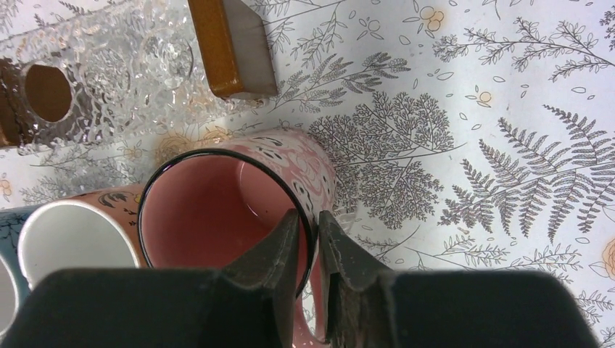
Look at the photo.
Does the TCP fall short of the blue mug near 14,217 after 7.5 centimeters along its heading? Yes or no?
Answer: No
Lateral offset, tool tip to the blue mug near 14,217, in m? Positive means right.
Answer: -0.203
